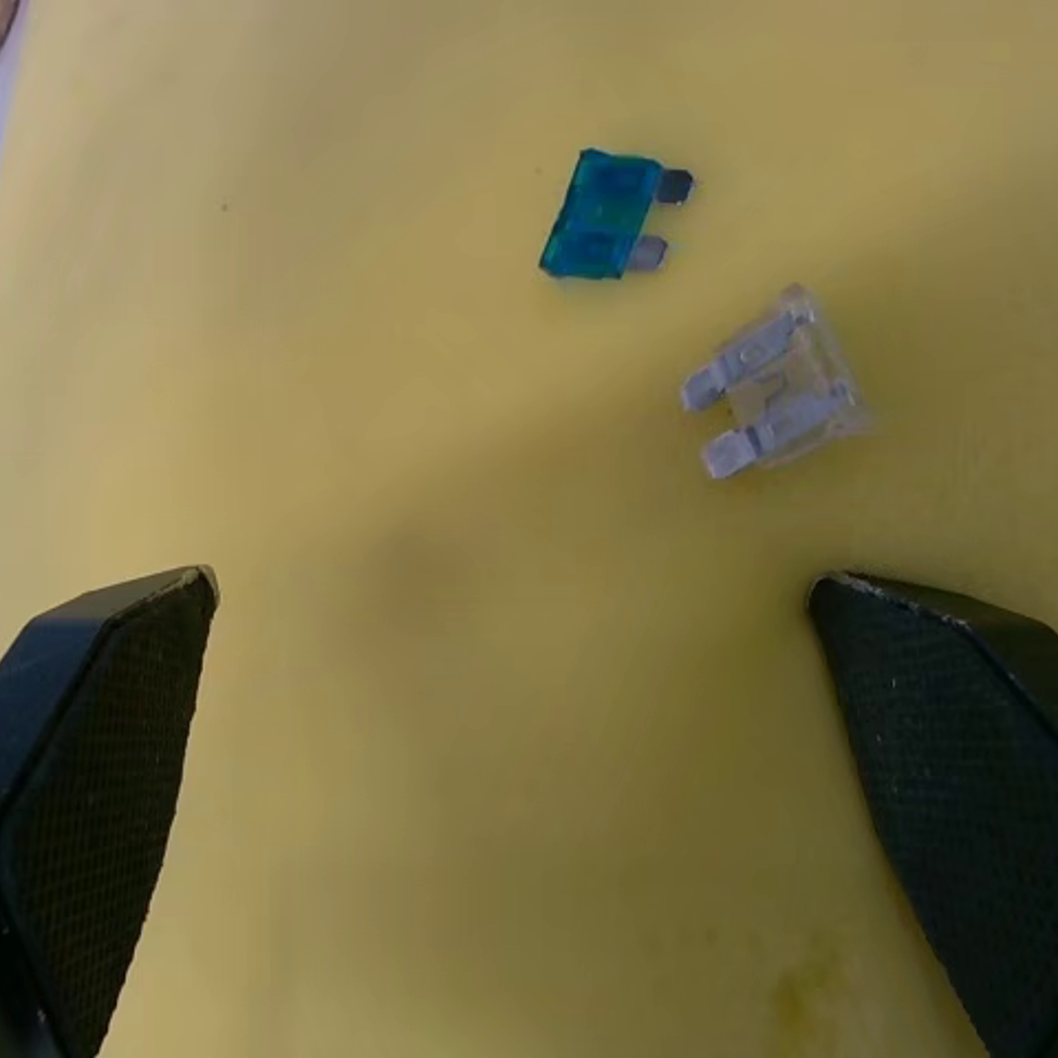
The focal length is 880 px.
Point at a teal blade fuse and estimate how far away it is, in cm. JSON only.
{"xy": [602, 217], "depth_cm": 11.3}
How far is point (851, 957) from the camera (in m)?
0.084
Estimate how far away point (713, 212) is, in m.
0.110
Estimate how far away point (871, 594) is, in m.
0.082
